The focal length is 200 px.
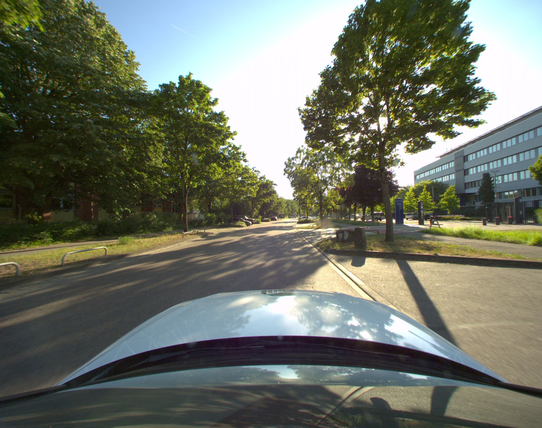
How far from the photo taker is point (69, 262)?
6.64 metres

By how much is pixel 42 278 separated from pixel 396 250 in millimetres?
10351

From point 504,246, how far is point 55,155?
62.3 feet

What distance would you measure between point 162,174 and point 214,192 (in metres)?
17.8

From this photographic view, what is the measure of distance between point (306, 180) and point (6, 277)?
65.4ft

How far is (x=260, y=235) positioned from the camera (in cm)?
1537

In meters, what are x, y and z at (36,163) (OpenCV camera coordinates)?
(-11.11, -2.25, 9.43)

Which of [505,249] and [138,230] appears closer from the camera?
[505,249]

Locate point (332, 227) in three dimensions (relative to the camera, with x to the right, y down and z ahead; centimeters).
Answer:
(632, 155, 2214)

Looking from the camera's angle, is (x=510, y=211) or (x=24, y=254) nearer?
(x=24, y=254)

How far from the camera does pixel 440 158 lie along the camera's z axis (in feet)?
218

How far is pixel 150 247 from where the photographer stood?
384 inches

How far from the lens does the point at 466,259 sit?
574 cm

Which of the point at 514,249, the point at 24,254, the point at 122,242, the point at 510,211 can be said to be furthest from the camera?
the point at 510,211

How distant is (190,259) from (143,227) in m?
15.6

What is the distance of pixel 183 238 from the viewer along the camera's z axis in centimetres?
1370

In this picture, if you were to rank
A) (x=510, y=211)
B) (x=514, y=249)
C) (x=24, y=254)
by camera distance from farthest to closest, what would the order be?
(x=510, y=211) > (x=24, y=254) > (x=514, y=249)

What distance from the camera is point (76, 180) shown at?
17.3m

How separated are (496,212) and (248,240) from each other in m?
33.0

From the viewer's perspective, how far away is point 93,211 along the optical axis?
86.3 ft

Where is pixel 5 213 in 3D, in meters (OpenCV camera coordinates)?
(-25.20, 0.04, 19.01)

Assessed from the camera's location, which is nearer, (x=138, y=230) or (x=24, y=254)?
(x=24, y=254)

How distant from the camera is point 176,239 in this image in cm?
1318
